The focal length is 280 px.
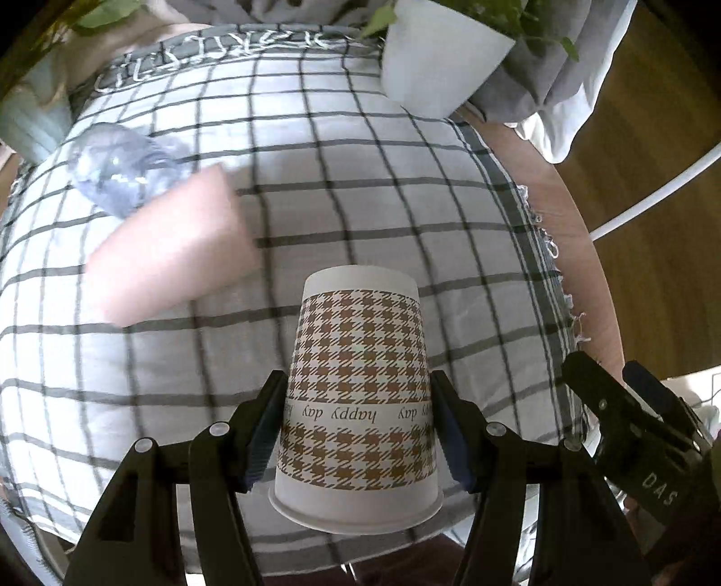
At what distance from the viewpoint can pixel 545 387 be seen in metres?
0.215

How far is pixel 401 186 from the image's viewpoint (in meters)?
0.234

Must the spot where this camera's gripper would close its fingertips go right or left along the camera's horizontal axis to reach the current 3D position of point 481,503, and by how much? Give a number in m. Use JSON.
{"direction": "right", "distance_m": 0.030}

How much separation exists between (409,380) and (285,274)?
5.04 inches

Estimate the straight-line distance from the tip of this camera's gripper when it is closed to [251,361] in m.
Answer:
0.077

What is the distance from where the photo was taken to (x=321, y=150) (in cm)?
22.6

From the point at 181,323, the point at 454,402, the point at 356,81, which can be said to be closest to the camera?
the point at 454,402

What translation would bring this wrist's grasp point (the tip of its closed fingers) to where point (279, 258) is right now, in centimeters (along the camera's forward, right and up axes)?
(5.9, -5.5, 6.8)

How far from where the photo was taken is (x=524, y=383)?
21.0 cm

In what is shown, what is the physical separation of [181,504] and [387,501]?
6.33 inches

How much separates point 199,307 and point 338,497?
153mm

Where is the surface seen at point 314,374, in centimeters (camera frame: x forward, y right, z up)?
(8.7, -1.4, -2.2)

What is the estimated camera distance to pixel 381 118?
0.852 ft

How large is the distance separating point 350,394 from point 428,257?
0.164 m

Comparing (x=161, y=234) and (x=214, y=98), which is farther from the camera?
(x=214, y=98)

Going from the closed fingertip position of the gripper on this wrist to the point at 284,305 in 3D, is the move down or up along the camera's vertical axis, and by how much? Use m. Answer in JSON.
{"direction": "up", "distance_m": 0.035}

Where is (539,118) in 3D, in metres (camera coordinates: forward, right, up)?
(0.311, 0.311, 0.319)

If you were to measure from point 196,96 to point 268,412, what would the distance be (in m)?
0.355

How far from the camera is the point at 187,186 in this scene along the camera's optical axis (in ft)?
0.382

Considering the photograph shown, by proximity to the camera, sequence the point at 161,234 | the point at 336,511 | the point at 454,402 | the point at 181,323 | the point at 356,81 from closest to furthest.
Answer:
1. the point at 336,511
2. the point at 454,402
3. the point at 161,234
4. the point at 181,323
5. the point at 356,81

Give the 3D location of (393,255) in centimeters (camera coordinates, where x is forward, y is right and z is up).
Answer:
(21.2, 2.8, 3.9)

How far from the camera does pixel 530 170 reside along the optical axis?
321mm

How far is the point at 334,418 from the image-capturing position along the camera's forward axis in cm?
7.9

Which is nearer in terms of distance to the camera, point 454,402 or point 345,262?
point 454,402

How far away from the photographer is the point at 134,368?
0.143 metres

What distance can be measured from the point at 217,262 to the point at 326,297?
0.071 metres

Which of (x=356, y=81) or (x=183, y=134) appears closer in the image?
(x=183, y=134)
